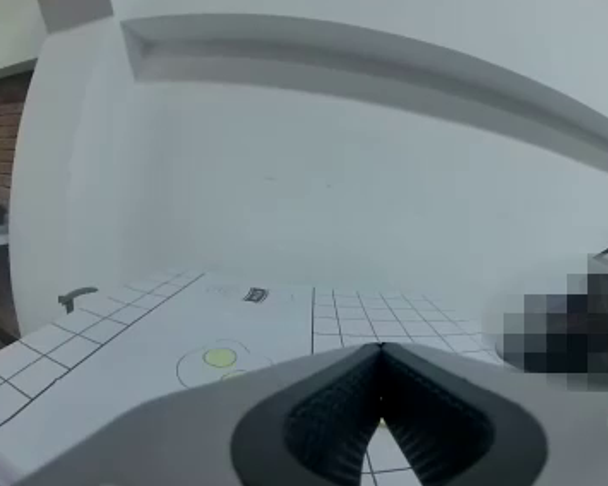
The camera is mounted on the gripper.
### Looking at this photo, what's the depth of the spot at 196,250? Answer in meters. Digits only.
0.843

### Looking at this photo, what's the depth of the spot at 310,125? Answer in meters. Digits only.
0.746

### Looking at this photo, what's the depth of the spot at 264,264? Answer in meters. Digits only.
0.824

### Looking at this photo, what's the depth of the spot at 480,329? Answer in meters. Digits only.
0.459

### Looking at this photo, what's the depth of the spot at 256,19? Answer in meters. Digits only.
0.599

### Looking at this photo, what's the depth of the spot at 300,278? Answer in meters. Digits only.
0.814

